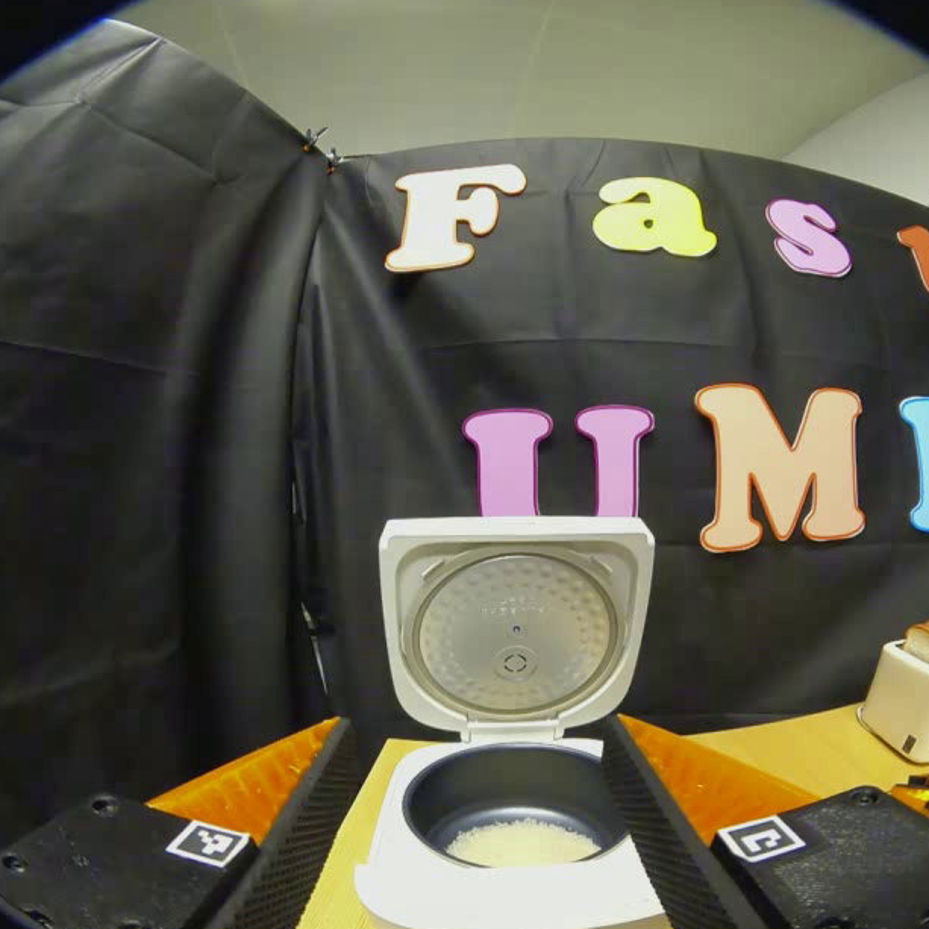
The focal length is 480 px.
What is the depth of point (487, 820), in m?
0.40
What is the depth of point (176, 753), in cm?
44.2
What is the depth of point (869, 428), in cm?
66.9
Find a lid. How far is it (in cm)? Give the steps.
Pixel: (516, 591)
Endpoints: (385, 628), (641, 628)
Size in pixels = 641 - 385 = 256 px
True size: about 22.6 cm
Depth = focal length * true size / size in pixels = 480 * 22.6 / 256 = 42.4 cm
